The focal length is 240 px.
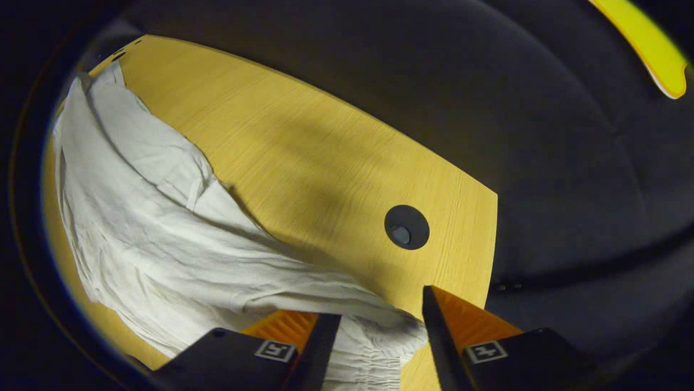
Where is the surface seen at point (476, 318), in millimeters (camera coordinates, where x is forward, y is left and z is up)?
(85, -61, -71)

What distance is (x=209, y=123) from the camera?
24.2cm

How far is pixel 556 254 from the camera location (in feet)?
0.82

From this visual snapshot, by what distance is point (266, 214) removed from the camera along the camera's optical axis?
0.21 meters

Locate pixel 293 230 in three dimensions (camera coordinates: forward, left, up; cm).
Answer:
(21.0, 5.1, -3.8)

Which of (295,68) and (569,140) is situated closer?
(569,140)

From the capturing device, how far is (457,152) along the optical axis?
28.6 centimetres

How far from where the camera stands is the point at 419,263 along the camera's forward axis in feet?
0.74

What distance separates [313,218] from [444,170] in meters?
0.21

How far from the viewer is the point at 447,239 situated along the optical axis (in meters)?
0.25

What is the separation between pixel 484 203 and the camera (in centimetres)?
30.2

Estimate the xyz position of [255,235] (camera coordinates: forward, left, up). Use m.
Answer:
(0.191, 0.083, -0.040)

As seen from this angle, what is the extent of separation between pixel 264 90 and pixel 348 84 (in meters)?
0.13

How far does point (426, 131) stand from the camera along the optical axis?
0.934 ft

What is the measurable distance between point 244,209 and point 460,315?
201 millimetres

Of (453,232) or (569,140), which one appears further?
(453,232)

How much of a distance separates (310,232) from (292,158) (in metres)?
0.10

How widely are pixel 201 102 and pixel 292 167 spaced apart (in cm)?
19.4

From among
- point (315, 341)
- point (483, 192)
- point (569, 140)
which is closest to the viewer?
point (315, 341)

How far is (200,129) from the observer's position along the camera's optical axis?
234 millimetres

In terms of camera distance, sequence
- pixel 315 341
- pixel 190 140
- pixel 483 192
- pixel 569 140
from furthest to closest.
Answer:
pixel 483 192
pixel 190 140
pixel 569 140
pixel 315 341

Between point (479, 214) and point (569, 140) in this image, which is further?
point (479, 214)

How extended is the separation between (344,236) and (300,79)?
278 millimetres
